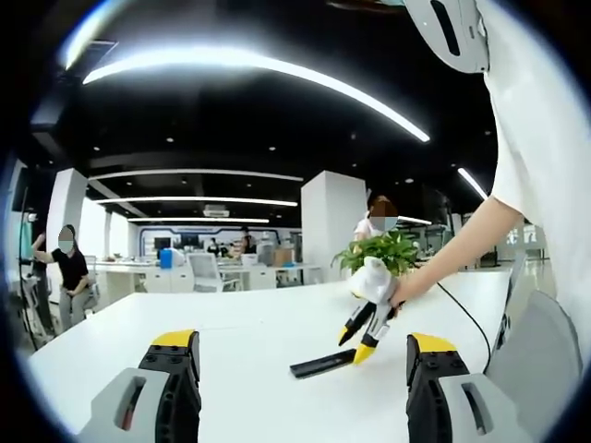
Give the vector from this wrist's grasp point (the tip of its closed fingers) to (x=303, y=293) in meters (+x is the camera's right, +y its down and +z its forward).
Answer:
(-0.008, 0.258, 0.924)

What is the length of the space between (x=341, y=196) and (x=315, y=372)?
10.533 feet

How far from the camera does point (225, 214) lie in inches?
185.87

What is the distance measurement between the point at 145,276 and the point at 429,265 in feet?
9.50

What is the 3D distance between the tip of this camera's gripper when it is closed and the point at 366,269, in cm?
23.5

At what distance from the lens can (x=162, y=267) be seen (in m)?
2.46

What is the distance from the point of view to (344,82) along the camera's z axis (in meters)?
1.45

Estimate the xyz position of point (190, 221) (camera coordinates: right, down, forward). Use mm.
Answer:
(-3073, -435, 4580)

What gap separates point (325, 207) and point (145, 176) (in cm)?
357.8

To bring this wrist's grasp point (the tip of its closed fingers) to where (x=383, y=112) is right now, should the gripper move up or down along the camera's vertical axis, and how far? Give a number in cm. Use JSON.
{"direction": "up", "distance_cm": 142.4}

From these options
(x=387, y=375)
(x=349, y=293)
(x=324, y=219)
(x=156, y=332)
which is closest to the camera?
(x=387, y=375)

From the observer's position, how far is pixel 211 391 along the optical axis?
0.22 m

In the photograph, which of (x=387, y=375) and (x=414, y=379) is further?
(x=387, y=375)

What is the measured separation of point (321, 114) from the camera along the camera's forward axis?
79.44 inches

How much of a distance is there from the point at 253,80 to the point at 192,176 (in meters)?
2.44

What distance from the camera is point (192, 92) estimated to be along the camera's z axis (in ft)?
4.45

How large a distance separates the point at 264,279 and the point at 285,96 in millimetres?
2399

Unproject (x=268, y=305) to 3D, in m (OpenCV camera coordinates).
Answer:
(-0.168, 0.303, 0.838)

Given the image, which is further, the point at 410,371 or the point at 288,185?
the point at 288,185

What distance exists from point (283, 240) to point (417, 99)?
163.72 inches

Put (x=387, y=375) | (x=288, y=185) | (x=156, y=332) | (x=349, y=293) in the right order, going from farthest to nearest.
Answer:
(x=288, y=185)
(x=349, y=293)
(x=156, y=332)
(x=387, y=375)

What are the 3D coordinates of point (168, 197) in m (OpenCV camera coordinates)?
(-3.234, -0.951, 3.719)

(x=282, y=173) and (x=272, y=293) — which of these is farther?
(x=282, y=173)

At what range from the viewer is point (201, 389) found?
8.82 inches

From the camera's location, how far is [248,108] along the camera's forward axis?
180.1 centimetres

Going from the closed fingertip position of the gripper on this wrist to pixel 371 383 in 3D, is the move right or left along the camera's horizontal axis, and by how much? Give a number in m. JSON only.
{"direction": "right", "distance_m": 0.117}

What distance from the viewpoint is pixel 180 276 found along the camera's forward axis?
6.879 ft
